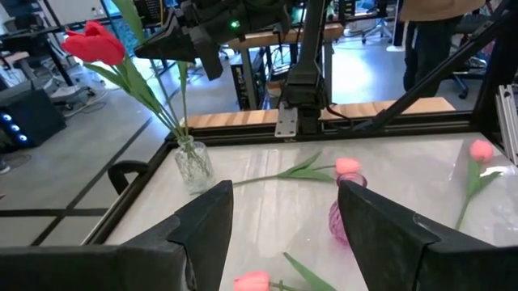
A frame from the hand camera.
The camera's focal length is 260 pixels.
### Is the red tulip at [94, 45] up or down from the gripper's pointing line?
Up

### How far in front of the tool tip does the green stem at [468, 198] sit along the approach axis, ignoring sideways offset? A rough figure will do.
Approximately 0.27 meters

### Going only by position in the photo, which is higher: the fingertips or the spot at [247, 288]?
The fingertips

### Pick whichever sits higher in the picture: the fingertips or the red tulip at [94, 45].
The red tulip at [94, 45]

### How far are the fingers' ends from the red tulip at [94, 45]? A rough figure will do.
Approximately 0.34 meters

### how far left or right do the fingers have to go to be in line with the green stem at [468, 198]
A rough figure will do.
Right by 0.32 meters

